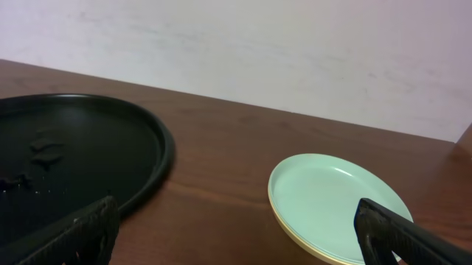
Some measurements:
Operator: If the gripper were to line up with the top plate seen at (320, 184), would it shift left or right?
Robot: right
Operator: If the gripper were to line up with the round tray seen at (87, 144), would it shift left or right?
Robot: left
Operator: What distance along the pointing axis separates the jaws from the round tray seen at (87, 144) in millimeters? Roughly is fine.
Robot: 264
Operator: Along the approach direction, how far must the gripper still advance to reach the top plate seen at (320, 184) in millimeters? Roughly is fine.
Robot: 235
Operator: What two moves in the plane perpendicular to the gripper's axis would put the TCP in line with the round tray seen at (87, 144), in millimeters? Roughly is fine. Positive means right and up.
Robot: (-236, -106)
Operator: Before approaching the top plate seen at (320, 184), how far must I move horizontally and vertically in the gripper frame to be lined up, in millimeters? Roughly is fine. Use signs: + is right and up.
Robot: (134, -159)
